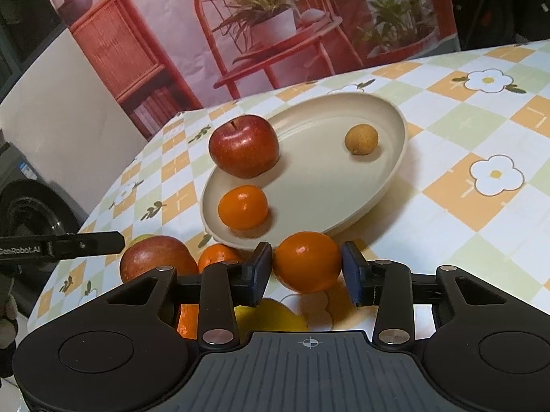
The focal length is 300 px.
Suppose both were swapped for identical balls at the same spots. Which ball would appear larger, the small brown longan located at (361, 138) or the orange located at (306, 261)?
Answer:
The orange.
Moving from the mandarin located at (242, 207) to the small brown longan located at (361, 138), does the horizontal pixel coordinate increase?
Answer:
Yes.
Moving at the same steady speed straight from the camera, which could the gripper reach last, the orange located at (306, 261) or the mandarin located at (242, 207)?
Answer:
The mandarin.
